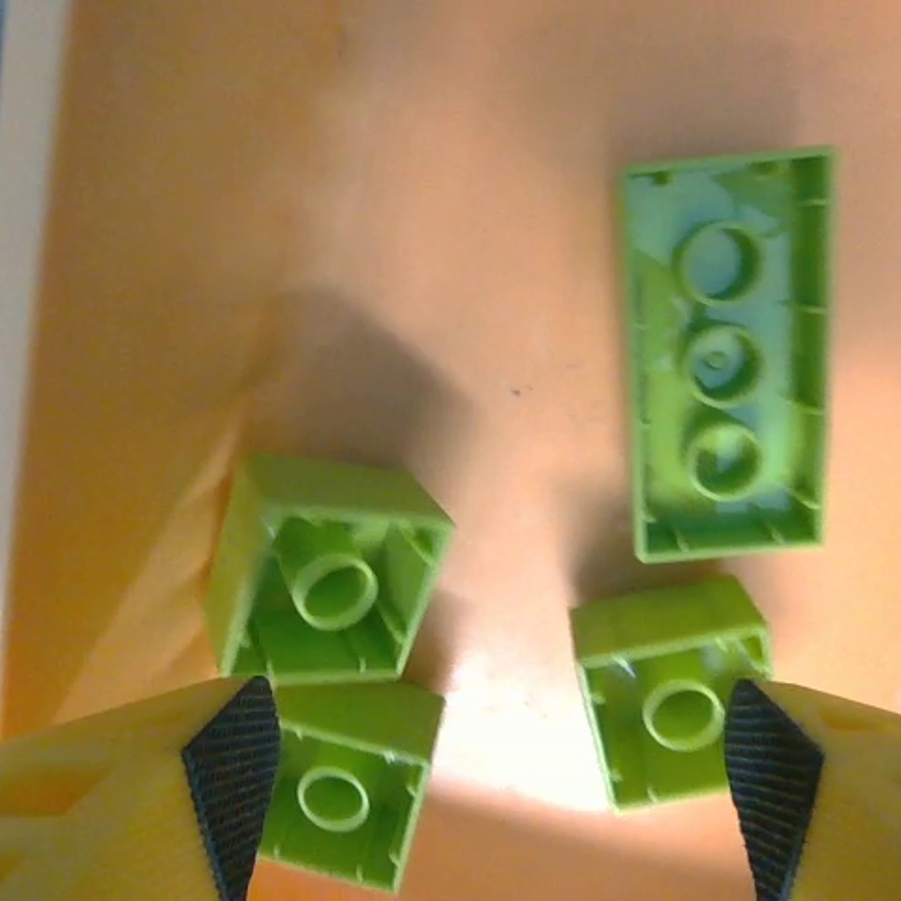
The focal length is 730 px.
<question>Would moving the small lime green brick at pixel x=661, y=656 a bit to the left, as the camera sees it, bring it sideways closer to the lime green square brick at pixel x=355, y=755?
Options: yes | no</question>
<answer>yes</answer>
<question>Suppose a caption reads 'the lime green square brick at pixel x=355, y=755 appears on the right side of the small lime green brick at pixel x=661, y=656'. Is the caption in error?
Options: yes | no</question>
<answer>yes</answer>
